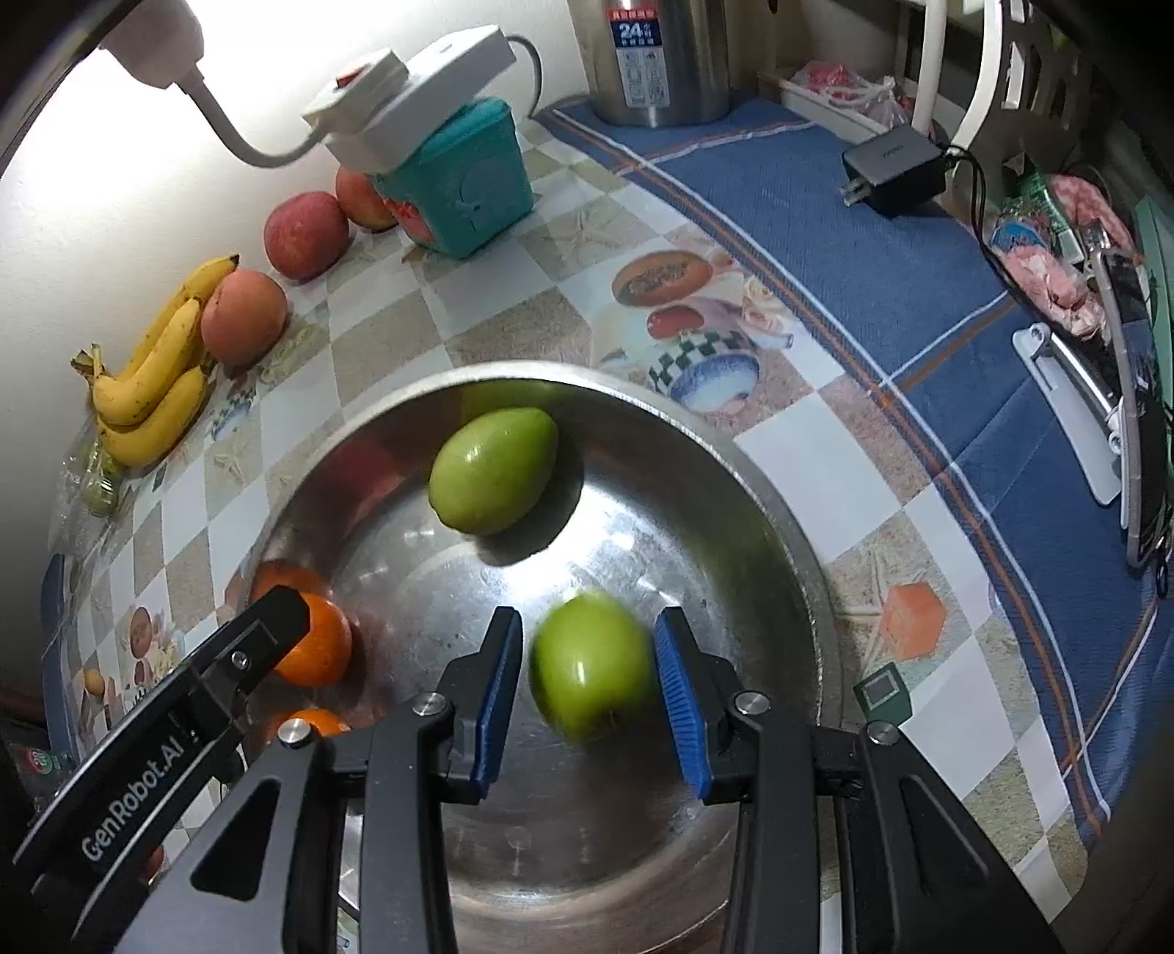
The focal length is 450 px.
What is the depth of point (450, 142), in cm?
16.9
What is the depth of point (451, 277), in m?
0.239
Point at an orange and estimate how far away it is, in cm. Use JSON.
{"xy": [320, 660], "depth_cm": 14.9}
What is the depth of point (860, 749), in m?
0.062
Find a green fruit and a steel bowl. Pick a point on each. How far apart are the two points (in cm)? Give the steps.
Green fruit: pixel (491, 472), depth ≈ 15.4 cm
Steel bowl: pixel (588, 846), depth ≈ 13.1 cm
Difference across the image ≈ 14.2 cm
Depth difference = 15.4 - 13.1 = 2.3 cm
Distance = √(difference across the image² + depth difference²) = √(14.2² + 2.3²) = 14.4 cm
